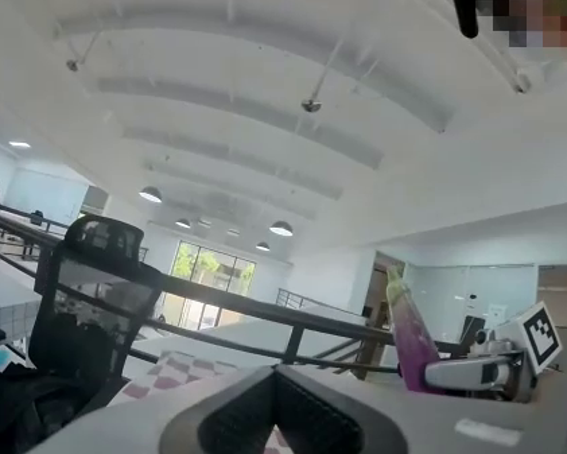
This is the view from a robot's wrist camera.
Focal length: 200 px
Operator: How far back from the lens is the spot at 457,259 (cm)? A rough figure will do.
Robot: 309
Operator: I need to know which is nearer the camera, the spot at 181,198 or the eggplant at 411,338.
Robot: eggplant at 411,338
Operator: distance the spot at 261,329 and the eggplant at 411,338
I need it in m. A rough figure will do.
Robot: 2.11
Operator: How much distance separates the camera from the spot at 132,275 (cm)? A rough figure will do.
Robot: 63
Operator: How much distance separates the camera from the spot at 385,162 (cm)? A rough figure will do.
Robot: 355
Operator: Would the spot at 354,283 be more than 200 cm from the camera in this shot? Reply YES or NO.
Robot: YES
